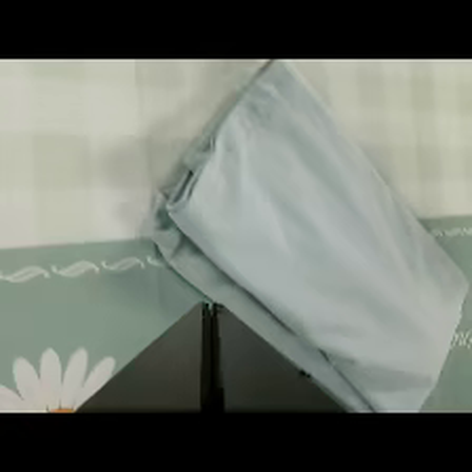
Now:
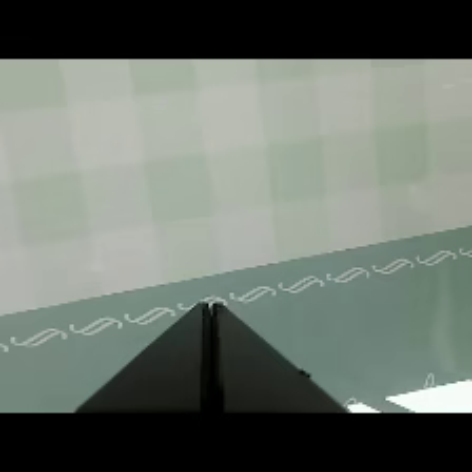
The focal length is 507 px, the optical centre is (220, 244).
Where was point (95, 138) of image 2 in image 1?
out of view
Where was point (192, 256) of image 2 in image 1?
[66, 218]
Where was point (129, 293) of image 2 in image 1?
out of view
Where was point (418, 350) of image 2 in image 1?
[266, 328]
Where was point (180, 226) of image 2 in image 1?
[55, 189]
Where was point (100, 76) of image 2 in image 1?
out of view
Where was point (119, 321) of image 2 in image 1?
out of view
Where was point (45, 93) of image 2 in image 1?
out of view
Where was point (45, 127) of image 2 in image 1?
out of view
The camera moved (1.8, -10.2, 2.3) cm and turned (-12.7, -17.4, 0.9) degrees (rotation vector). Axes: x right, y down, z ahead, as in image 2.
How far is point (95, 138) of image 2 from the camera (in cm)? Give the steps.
In image 1: out of view, so can't triangulate
Depth by eye ≈ 30.3 cm
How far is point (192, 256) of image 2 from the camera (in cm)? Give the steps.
In image 1: (66, 218)
Lens distortion: small
With the camera's turn undone = (66, 218) rotated by (12.7, 17.4, -0.9) degrees = (221, 106)
Parallax in y = 106 − 256 = -150 px
Pixels from centre = 106 − 244 = -138 px
Depth = (focal length × move down − pixels from centre × move ahead) ÷ parallax = (507 × (-10.2) − (-138) × 2.3) ÷ (-150) = (-5171.4 − (-317.4)) ÷ (-150) = -4854 ÷ (-150) = 32.4 cm
